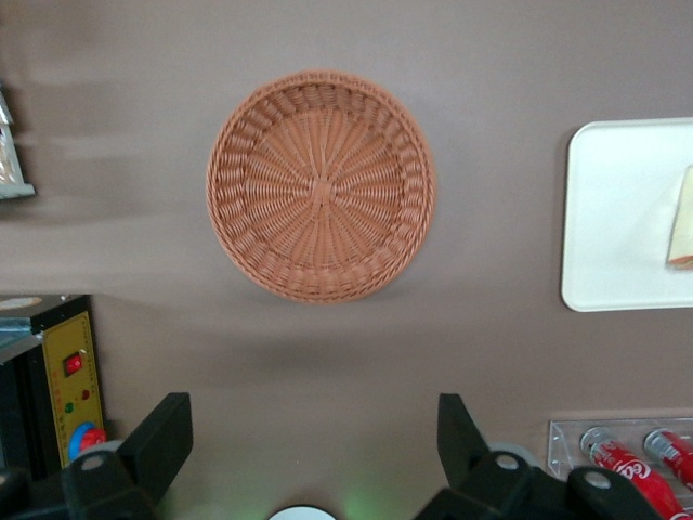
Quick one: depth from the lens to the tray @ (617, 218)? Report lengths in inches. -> Roughly 23.4 inches from the viewpoint.
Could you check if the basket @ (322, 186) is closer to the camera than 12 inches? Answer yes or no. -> No.
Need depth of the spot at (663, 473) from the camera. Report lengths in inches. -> Estimated at 25.2 inches.
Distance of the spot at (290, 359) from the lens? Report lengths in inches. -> The camera is 25.0 inches from the spot at (290, 359).
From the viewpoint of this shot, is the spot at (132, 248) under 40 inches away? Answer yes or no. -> Yes.
